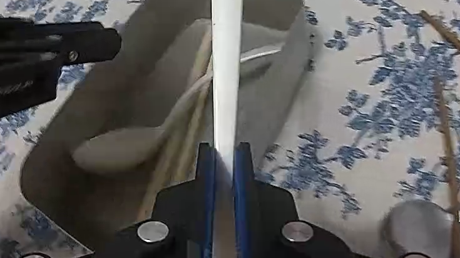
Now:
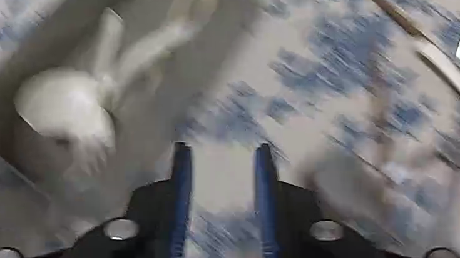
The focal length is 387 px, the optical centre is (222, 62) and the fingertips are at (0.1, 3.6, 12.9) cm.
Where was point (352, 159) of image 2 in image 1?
[423, 203]
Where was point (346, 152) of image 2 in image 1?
[417, 196]
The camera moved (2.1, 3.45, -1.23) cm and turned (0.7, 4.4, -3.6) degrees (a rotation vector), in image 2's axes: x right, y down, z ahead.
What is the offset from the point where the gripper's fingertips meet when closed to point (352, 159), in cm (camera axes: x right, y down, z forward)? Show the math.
In image 1: (423, 203)
Lens distortion: too large to triangulate
Depth by eye ≈ 21.0 cm
Right of the camera ≈ 7.5 cm
Down from the camera ≈ 5.6 cm
Offset = (right, down, depth) − fingertips = (7.5, 5.6, 21.0) − (0.1, 3.6, 12.9) = (7.4, 2.0, 8.1) cm
Would closing now pinch that exact spot? no
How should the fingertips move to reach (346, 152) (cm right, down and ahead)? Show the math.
In image 1: (417, 196)
Lens distortion: too large to triangulate
Depth by eye ≈ 21.3 cm
Right of the camera ≈ 7.2 cm
Down from the camera ≈ 5.3 cm
Offset = (right, down, depth) − fingertips = (7.2, 5.3, 21.3) − (0.1, 3.6, 12.9) = (7.1, 1.7, 8.4) cm
Would closing now pinch that exact spot? no
